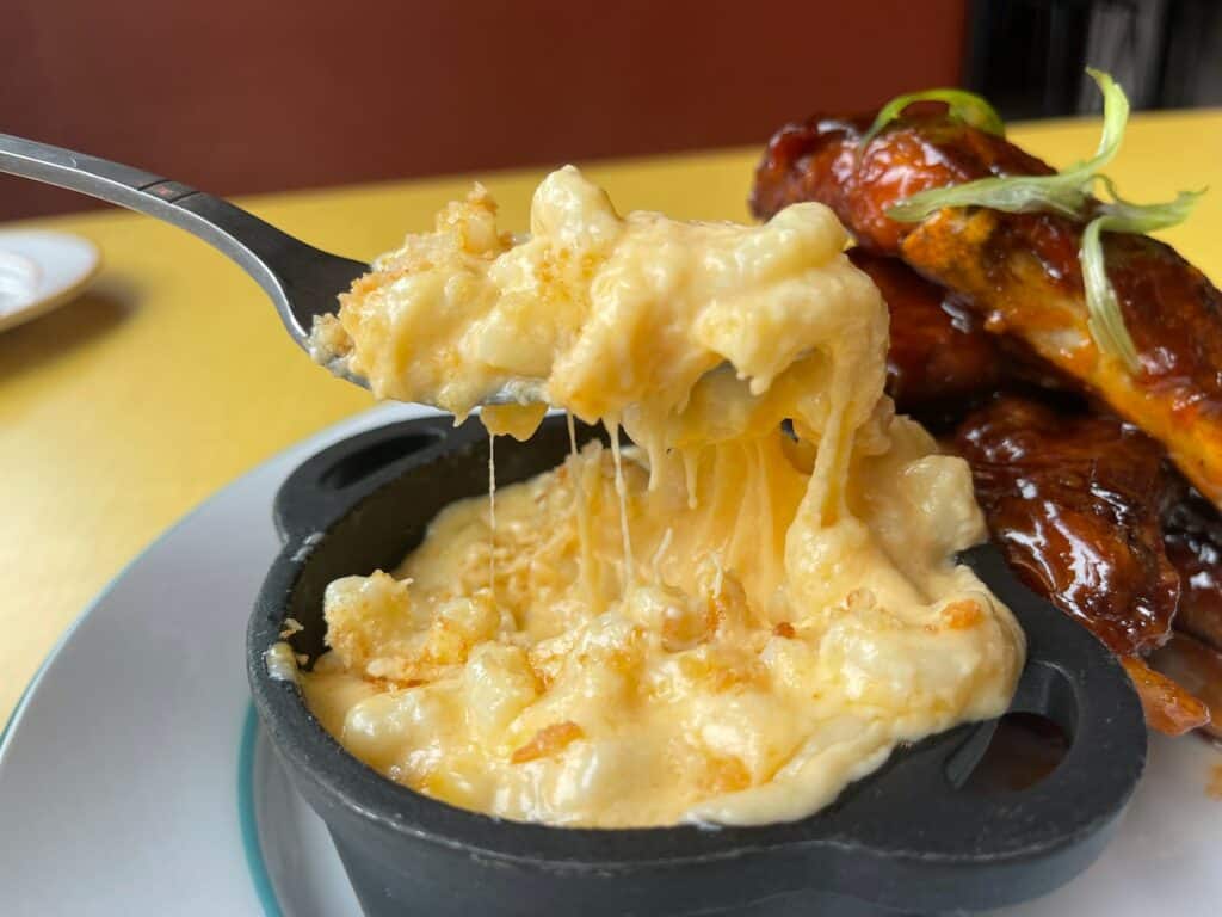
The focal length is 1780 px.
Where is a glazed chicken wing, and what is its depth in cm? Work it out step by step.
Pixel: (1085, 530)
Edges: (1007, 397), (1201, 724)
Apparent size = sqrt((1201 - 1007)**2 + (724 - 397)**2) = 380 px
Real size ~ 5.6 cm
Distance from the camera = focal length * real size / apparent size = 1780 * 5.6 / 380 = 26.2 cm
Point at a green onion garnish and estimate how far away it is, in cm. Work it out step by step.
Pixel: (1073, 205)
Edges: (880, 115), (1166, 227)
Apparent size = sqrt((1166 - 880)**2 + (227 - 115)**2) = 307 px
Real size ~ 4.8 cm
Distance from the camera = focal length * real size / apparent size = 1780 * 4.8 / 307 = 27.8 cm
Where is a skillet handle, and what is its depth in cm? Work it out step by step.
Pixel: (356, 471)
Edges: (272, 517), (475, 419)
Apparent size = sqrt((475 - 272)**2 + (517 - 419)**2) = 225 px
Real size ~ 3.6 cm
Distance from the camera = focal length * real size / apparent size = 1780 * 3.6 / 225 = 28.5 cm
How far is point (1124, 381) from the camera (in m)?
0.271
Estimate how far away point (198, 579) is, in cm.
29.9
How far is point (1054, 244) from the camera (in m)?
0.277
